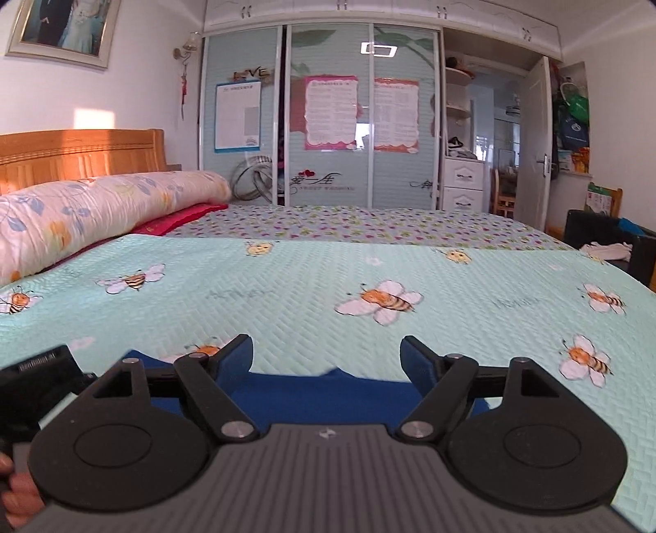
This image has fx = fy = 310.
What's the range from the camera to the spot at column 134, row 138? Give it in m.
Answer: around 1.35 m
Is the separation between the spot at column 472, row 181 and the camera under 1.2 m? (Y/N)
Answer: N
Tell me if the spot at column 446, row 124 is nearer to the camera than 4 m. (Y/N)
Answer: Y
